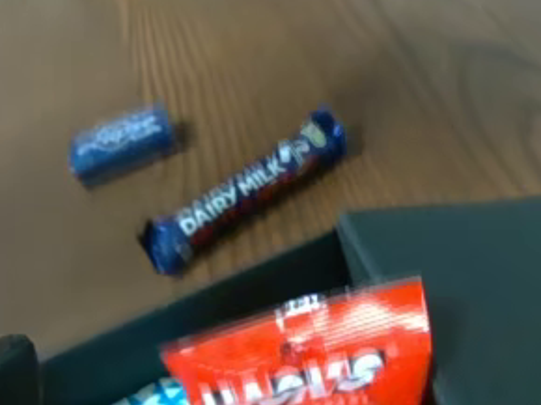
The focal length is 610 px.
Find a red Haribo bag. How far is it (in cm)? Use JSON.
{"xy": [305, 379], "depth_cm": 20.8}
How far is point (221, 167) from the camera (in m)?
0.433
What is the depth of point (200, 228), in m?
0.362
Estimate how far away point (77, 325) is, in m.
0.356
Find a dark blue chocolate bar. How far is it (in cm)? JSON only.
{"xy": [180, 234], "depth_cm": 35.8}
